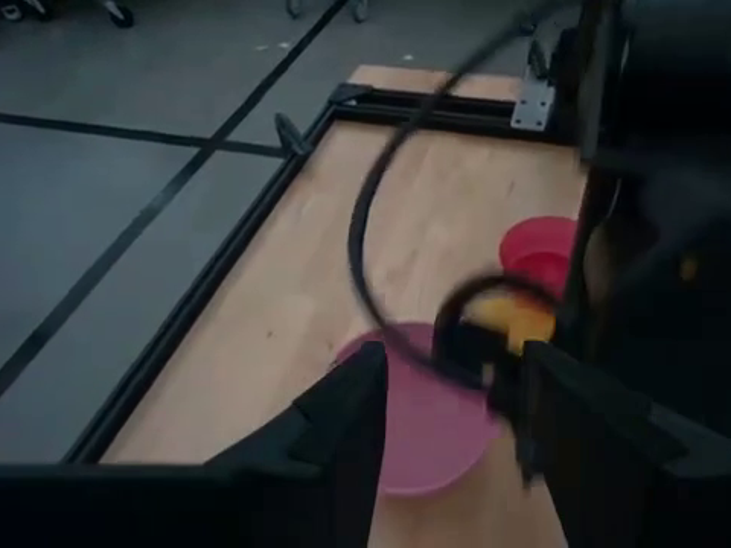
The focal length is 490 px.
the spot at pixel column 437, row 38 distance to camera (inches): 111
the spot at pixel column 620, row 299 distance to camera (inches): 6
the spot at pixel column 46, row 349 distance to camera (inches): 63
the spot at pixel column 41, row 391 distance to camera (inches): 59
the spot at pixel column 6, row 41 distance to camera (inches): 131
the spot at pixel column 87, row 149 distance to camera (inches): 93
